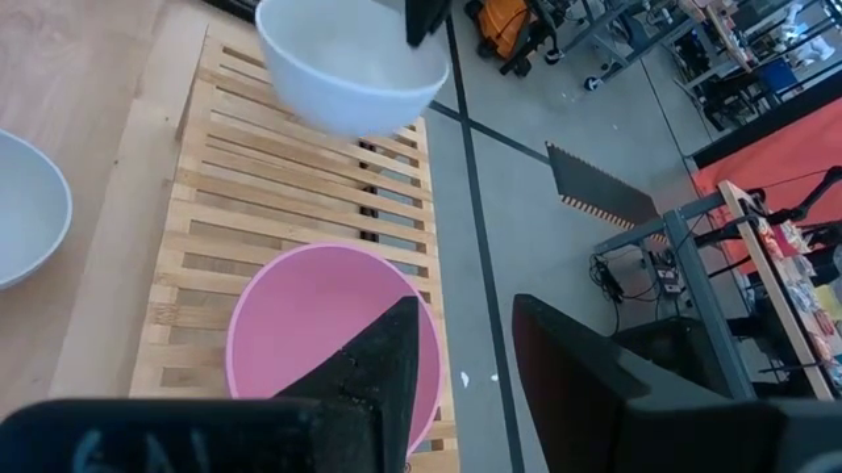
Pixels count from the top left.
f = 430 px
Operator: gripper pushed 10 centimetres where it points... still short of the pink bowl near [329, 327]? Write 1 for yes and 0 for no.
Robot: 1
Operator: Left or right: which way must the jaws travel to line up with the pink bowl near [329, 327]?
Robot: left
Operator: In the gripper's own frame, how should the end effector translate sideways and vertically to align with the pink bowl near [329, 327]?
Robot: 7.9 centimetres left; 11.4 centimetres down
